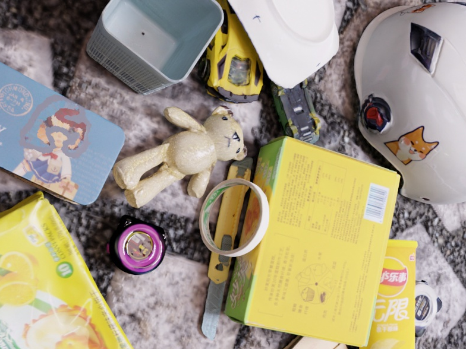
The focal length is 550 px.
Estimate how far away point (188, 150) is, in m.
0.540
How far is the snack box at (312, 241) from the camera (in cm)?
63.0
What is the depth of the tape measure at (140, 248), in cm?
57.0
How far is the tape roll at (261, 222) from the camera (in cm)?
59.2
